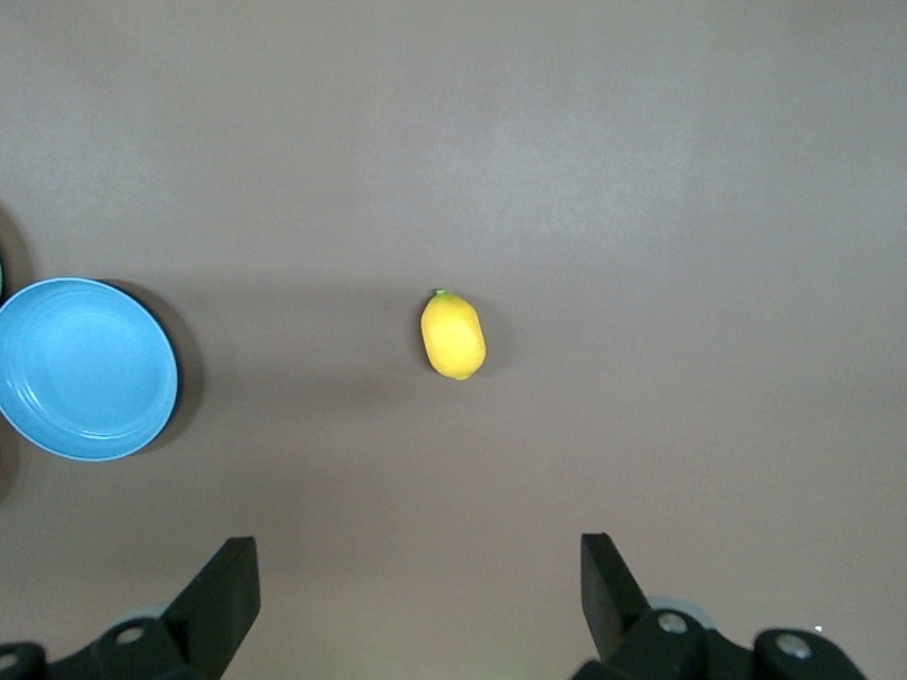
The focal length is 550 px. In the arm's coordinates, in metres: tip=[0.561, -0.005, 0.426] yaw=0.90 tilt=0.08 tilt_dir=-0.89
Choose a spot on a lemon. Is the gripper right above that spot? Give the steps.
Lemon: pixel (451, 329)
Going straight down, the gripper lands at: (448, 330)
Gap right in the image ≈ 0.003 m
Gap up in the image ≈ 0.001 m
Image right, in the arm's axes = (cos(yaw), sin(yaw)) = (cos(0.90), sin(0.90)) = (0.622, 0.783)
Image up, in the arm's axes = (-sin(yaw), cos(yaw)) = (-0.783, 0.622)
Move = gap right × image right + gap up × image up = 0.003 × (0.622, 0.783) + 0.001 × (-0.783, 0.622) = (0.001, 0.003) m
New position = tip + move = (0.561, -0.005) + (0.001, 0.003) = (0.562, -0.002) m
Length of the move = √(0.001² + 0.003²) = 0.003 m
Lined up (within 0.02 m)? 0.003 < 0.02, so yes
